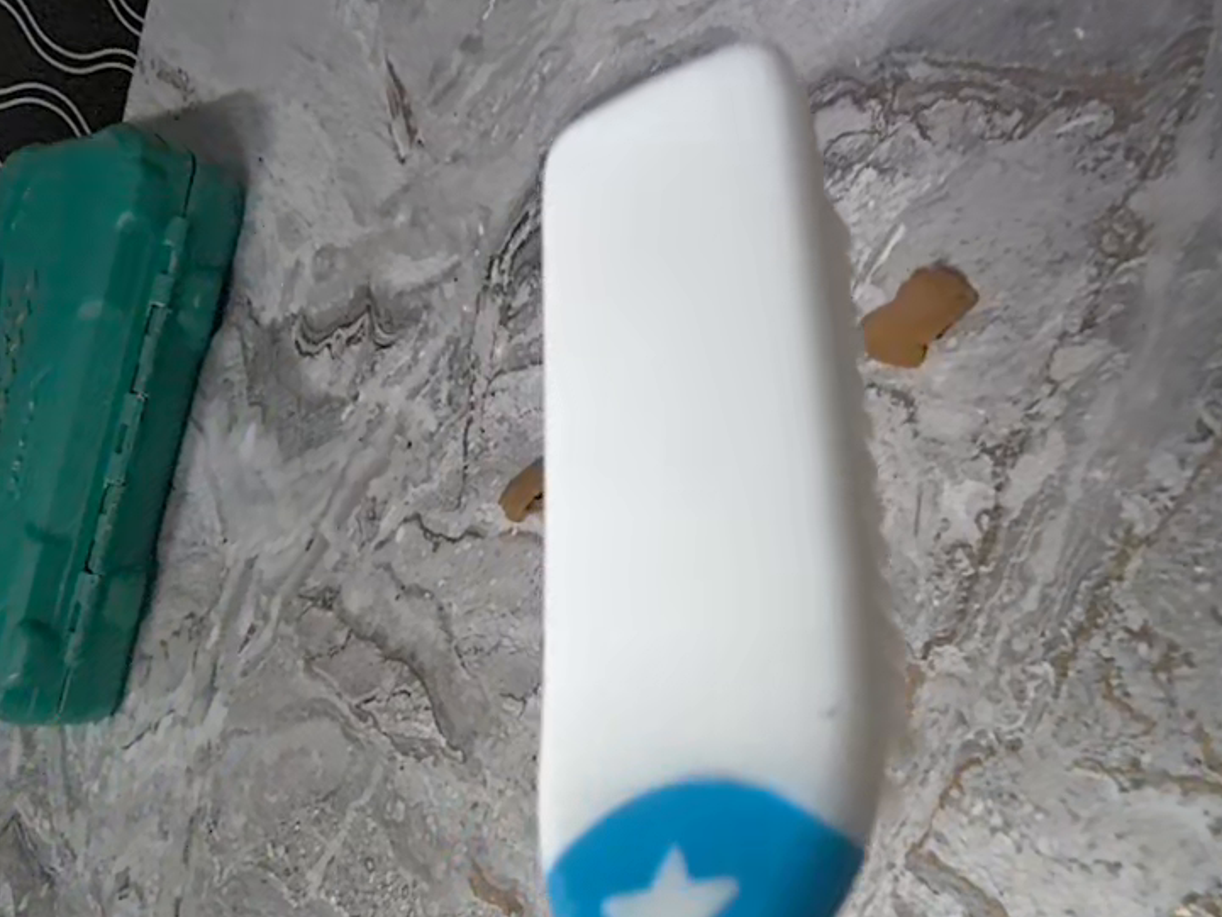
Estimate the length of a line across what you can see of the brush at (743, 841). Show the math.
Physical size: about 3.0 cm
Opposite edges: (538, 836), (863, 845)
Size in pixels = sqrt((863 - 538)^2 + (845 - 836)^2) = 325 px
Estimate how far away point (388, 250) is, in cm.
42.0
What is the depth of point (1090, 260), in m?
0.24
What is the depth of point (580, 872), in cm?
10.1
